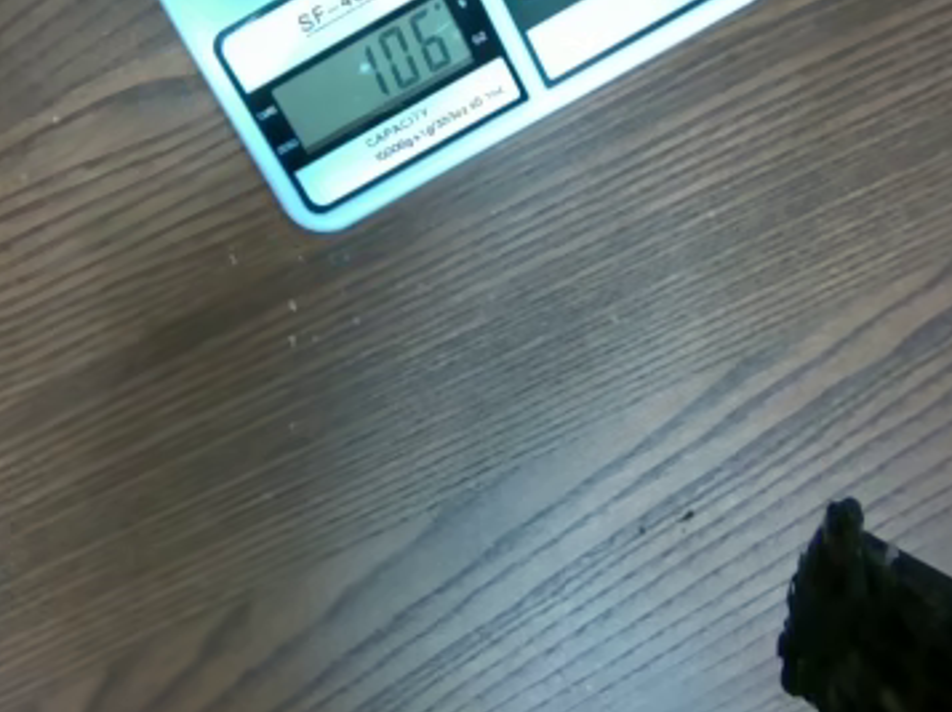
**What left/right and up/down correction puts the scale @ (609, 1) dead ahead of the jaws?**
2 inches to the right; 1 inch up

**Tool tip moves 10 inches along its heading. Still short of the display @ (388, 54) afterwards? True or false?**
False

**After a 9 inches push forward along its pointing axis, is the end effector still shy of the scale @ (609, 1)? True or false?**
False

